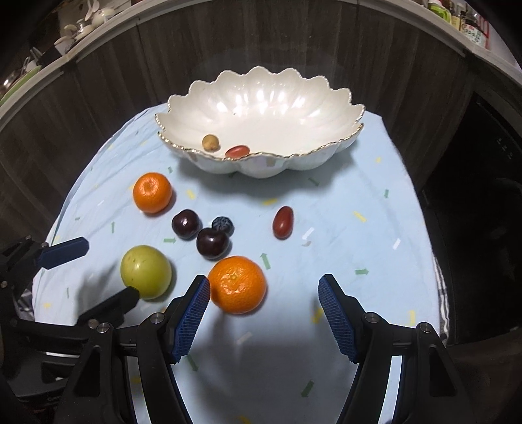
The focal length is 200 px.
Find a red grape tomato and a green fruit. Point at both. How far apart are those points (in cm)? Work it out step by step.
Red grape tomato: pixel (283, 222), depth: about 18.5 cm
Green fruit: pixel (146, 272), depth: about 13.8 cm
Difference across the image: about 11.9 cm
Depth difference = 18.5 - 13.8 = 4.7 cm
Straight-line distance = sqrt(difference across the image^2 + depth difference^2) = sqrt(11.9^2 + 4.7^2) = 12.8 cm
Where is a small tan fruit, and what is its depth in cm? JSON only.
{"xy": [210, 142], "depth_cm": 24.1}
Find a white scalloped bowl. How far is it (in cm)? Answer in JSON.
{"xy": [352, 118], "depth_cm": 22.0}
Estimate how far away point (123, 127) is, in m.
0.325
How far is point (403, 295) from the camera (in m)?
0.147
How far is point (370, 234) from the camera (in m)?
0.185
